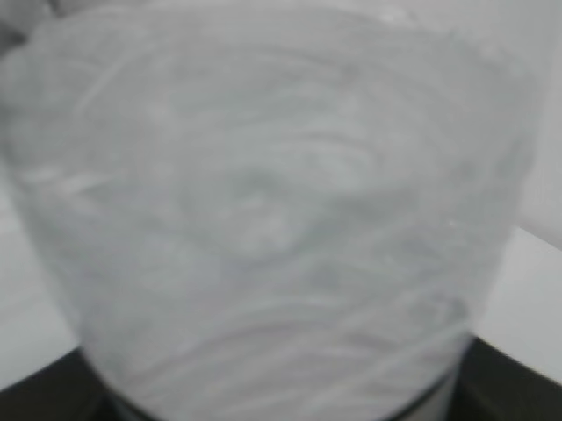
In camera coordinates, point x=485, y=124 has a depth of 392 millimeters.
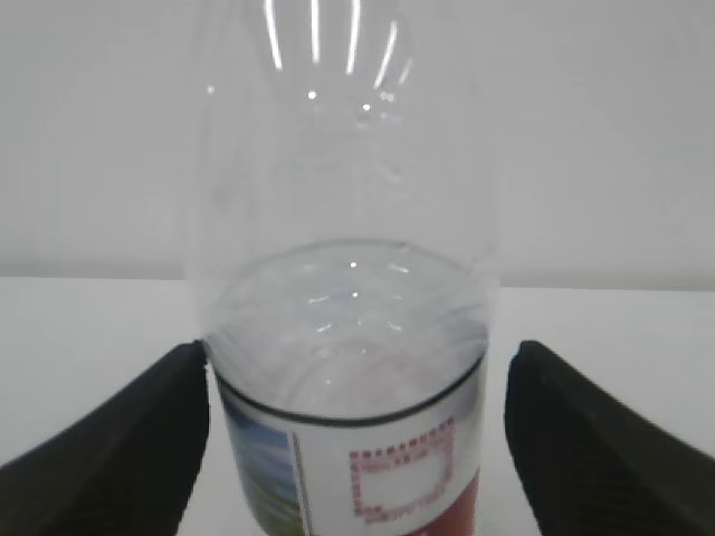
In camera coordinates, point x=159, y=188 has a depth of 341 millimeters.
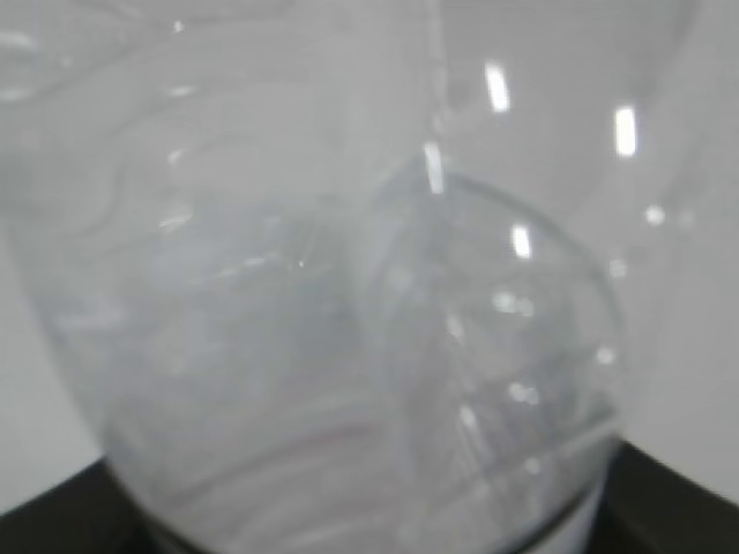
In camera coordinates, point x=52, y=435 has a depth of 357 millimeters.
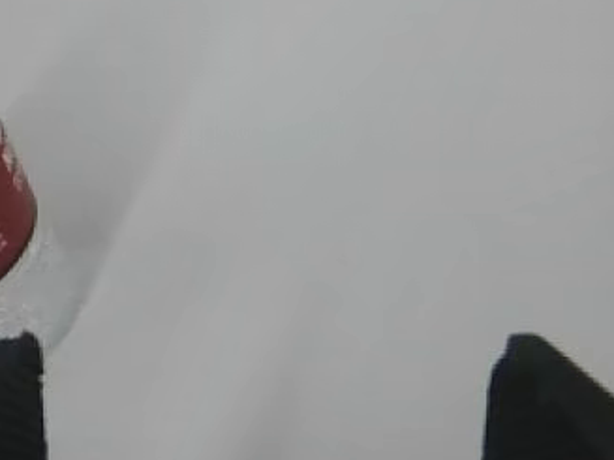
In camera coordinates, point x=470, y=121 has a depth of 302 millimeters.
